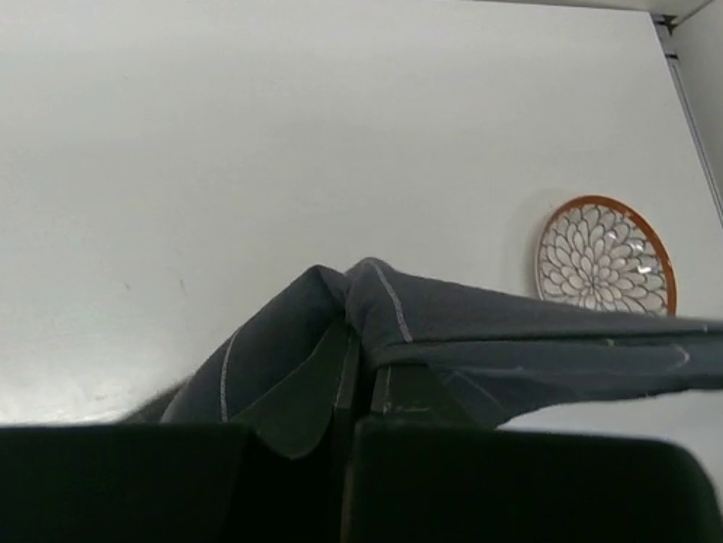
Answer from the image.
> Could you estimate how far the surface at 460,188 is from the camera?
64.4 cm.
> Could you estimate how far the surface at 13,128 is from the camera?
50.6 cm.
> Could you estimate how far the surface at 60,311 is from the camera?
48.6 cm.
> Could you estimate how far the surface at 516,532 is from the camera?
3.0 cm.
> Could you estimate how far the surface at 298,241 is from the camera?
56.5 cm.
